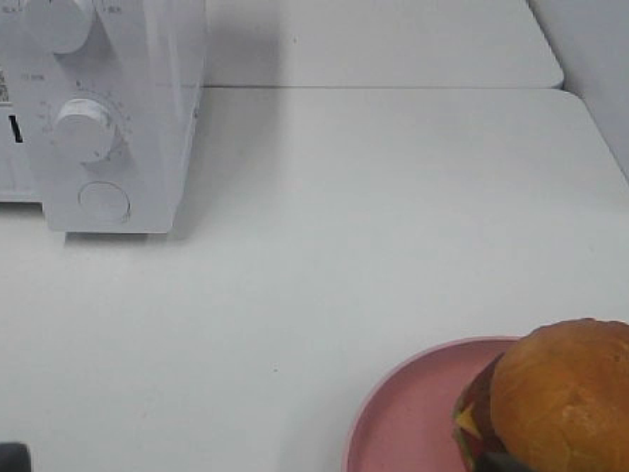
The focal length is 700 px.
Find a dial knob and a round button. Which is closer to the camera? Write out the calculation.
Dial knob: at (61, 24), depth ≈ 39.7 cm
Round button: at (102, 198), depth ≈ 50.3 cm
Compare the depths: 39.7 < 50.3
Answer: dial knob
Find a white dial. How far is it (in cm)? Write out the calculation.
Location: (82, 126)
Edge pixels: (71, 157), (98, 103)
Apparent size = √((98 - 71)² + (157 - 103)²) = 60 px
True size ≈ 3.9 cm
Depth = focal length × true size / apparent size = 700 × 3.9 / 60 = 45.5 cm
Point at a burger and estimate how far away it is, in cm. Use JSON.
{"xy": [591, 402], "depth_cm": 29.6}
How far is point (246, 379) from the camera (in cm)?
44.5
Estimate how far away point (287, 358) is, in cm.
45.6
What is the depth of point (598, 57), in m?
0.653
